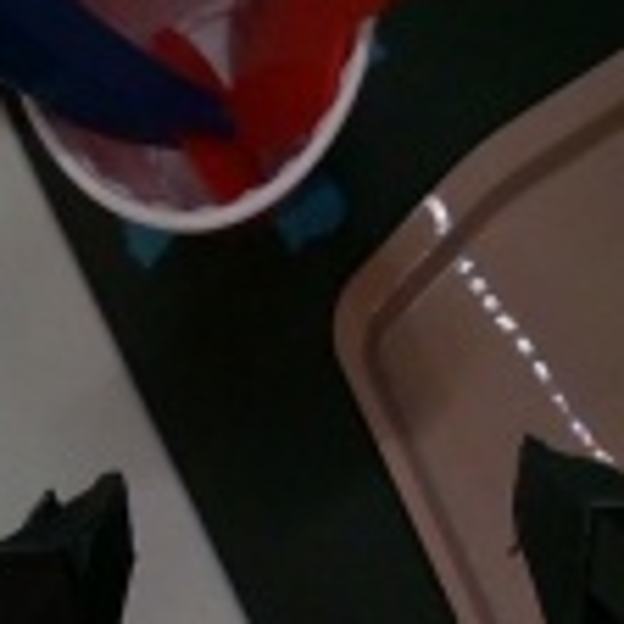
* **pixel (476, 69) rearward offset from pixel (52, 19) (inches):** 5
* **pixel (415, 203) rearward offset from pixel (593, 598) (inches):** 9
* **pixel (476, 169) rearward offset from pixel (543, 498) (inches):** 7
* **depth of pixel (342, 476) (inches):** 13
